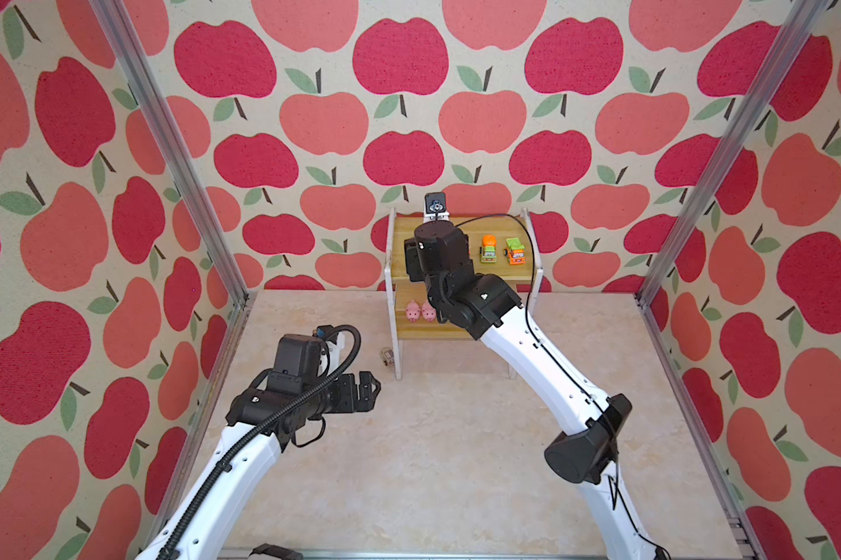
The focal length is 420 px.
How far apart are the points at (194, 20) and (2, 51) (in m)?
0.322
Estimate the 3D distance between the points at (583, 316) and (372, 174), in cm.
67.9
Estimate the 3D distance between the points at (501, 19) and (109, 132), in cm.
75.0
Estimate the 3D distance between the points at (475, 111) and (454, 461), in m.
0.750
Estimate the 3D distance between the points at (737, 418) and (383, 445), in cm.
77.4
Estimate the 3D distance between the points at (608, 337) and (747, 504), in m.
0.466
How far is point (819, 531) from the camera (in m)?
0.716
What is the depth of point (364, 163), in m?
0.983
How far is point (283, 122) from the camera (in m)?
0.906
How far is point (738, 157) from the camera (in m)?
0.917
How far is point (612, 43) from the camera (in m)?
0.807
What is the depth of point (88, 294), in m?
0.702
